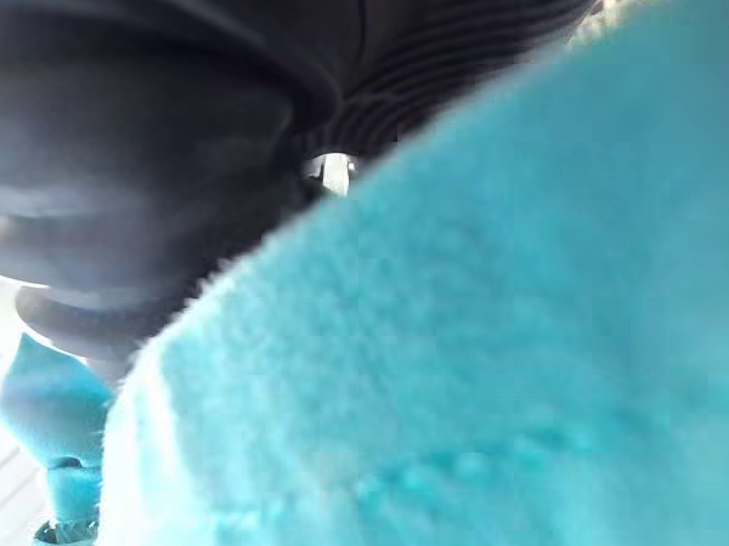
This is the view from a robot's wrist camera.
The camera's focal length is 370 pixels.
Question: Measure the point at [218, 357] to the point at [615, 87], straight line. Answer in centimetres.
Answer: about 8.4 cm

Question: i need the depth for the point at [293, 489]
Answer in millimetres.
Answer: about 54 mm

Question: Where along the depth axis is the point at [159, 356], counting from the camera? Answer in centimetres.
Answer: about 6.3 cm

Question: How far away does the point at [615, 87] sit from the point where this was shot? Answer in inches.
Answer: about 2.7 in

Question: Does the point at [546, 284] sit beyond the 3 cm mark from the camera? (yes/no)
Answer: yes

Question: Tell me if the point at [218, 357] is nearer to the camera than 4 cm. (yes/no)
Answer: no

